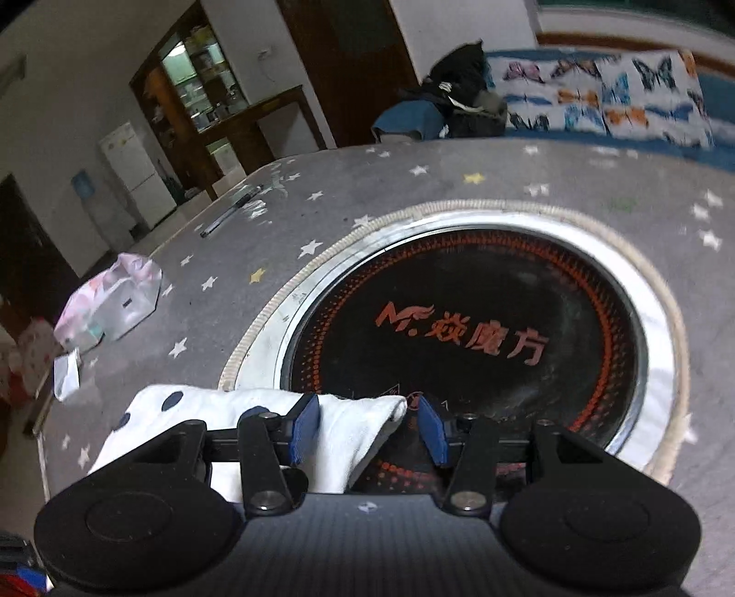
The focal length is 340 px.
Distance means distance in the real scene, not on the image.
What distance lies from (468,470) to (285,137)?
308.6cm

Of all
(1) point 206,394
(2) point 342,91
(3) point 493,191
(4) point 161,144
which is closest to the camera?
(1) point 206,394

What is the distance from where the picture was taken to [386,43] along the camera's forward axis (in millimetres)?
1615

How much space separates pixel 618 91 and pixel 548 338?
1.628 m

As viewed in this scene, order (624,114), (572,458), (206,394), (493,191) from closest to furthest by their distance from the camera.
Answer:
(572,458) → (206,394) → (493,191) → (624,114)

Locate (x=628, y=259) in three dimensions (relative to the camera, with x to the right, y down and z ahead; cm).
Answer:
(18.7, -4.2, 18.9)

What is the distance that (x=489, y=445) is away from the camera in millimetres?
75

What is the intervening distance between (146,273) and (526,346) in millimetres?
435

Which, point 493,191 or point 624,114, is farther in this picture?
point 624,114

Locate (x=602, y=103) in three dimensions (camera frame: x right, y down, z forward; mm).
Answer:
(1050, -961, 1018)

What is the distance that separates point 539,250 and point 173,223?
3912 millimetres

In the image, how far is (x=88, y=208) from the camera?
3.041 m

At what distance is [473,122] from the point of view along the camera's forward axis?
1.185 metres

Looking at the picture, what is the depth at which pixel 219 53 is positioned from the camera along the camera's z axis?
7.585 ft

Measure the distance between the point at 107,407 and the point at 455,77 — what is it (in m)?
1.834

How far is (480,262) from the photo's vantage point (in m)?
0.240

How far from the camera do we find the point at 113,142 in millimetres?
2813

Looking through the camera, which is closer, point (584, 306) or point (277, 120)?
point (584, 306)

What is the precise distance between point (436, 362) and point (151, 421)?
185mm

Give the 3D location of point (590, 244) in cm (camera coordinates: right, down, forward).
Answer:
(16.8, -5.6, 21.3)

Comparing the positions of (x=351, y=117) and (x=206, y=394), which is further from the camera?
(x=351, y=117)

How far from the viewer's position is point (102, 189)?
3.114 meters

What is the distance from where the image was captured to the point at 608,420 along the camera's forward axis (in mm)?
131
